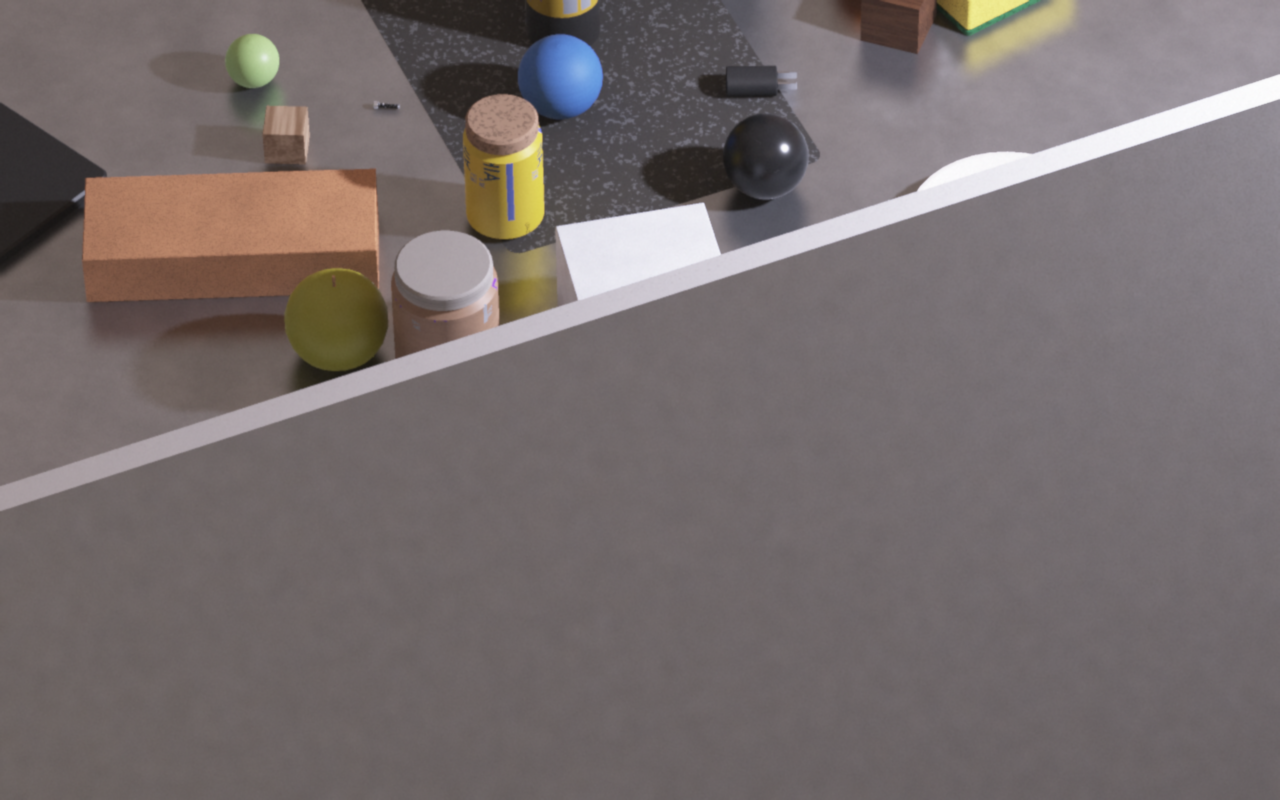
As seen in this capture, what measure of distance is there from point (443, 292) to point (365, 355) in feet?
0.343

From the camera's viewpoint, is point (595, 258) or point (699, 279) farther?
point (595, 258)

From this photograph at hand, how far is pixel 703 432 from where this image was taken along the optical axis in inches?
145.09

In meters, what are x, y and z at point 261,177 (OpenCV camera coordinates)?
(-0.292, -0.172, 4.235)

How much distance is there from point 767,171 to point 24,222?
0.576m

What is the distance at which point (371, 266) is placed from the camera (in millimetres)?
4193

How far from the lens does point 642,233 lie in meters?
4.128

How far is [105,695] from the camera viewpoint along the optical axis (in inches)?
142.26

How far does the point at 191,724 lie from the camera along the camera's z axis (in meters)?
3.670

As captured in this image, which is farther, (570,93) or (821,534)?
(570,93)

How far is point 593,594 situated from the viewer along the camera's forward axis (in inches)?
147.81

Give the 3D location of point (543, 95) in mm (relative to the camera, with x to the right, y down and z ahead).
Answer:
(-76, -239, 4303)

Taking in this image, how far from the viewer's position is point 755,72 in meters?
4.352

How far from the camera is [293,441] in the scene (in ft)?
11.548

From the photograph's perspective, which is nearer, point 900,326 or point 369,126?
point 900,326

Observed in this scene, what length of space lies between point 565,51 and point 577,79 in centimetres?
2.4

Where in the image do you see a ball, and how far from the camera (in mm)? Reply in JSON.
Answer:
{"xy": [252, 60], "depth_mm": 4341}

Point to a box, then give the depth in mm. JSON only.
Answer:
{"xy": [226, 233], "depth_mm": 4194}

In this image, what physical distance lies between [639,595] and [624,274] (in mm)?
395
